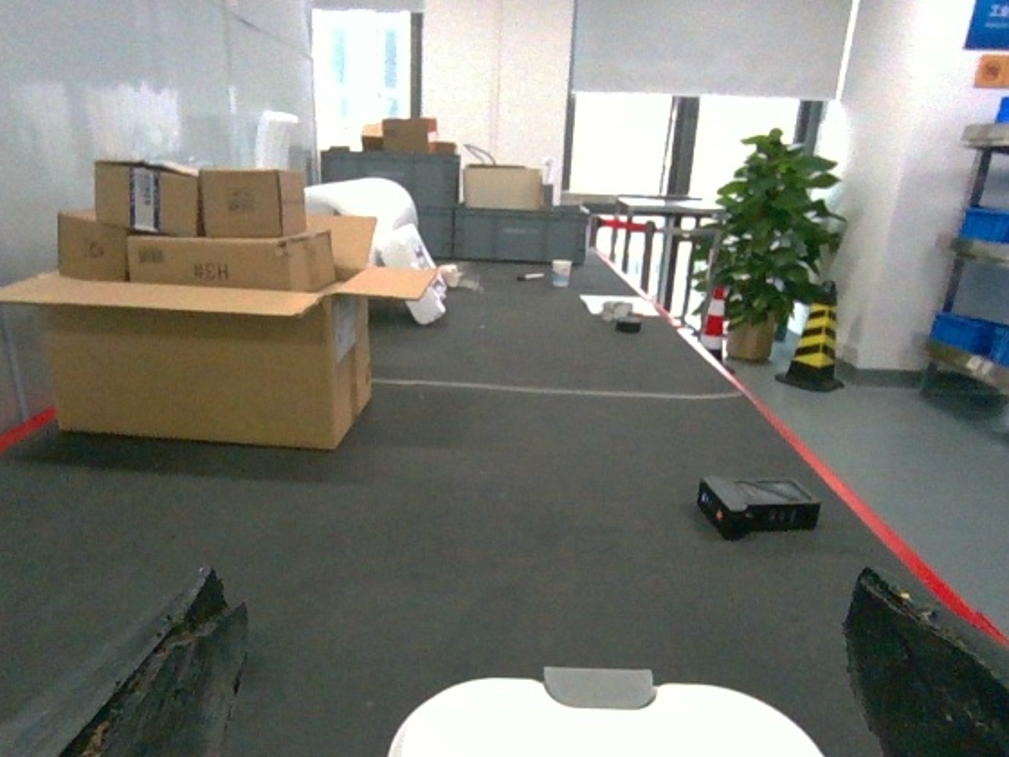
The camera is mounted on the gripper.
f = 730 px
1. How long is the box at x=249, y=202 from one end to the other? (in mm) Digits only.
148
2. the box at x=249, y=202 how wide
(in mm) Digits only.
95
